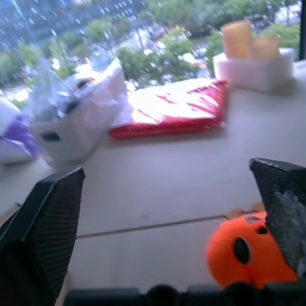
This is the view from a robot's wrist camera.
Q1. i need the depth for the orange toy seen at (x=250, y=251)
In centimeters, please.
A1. 18.3

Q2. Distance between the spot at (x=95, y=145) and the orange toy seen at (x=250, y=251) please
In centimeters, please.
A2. 31.5

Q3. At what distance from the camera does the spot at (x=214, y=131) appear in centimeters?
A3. 38.3

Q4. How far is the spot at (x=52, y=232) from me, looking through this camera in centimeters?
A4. 7.0

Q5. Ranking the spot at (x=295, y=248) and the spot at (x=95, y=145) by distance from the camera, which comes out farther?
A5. spot at (x=95, y=145)

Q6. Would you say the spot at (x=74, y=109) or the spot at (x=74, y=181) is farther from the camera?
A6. spot at (x=74, y=109)

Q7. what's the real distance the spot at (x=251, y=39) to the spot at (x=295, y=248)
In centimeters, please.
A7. 50.3

